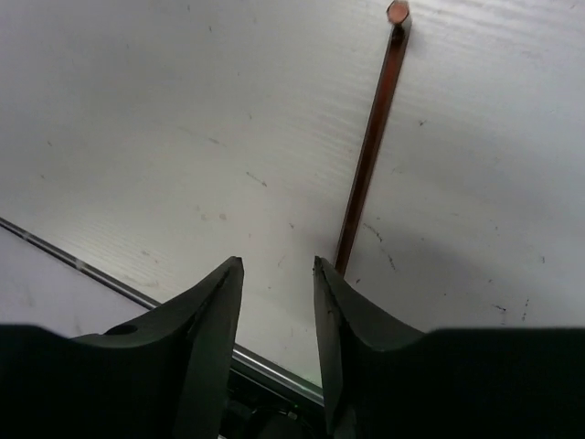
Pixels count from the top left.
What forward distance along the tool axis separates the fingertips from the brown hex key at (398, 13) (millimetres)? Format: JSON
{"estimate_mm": 65}
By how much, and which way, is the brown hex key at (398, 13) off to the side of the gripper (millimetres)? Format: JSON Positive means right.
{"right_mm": 46}
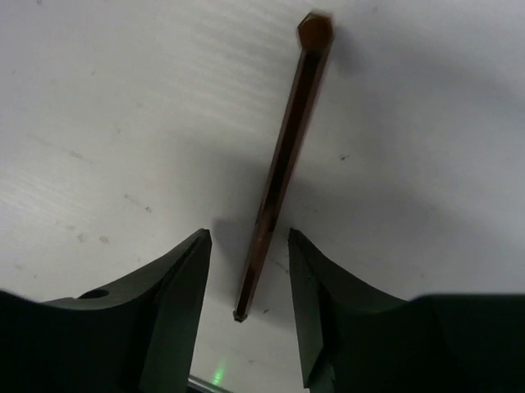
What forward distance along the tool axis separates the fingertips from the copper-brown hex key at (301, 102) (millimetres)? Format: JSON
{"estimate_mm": 16}
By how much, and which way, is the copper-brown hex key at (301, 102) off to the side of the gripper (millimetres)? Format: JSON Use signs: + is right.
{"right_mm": 20}
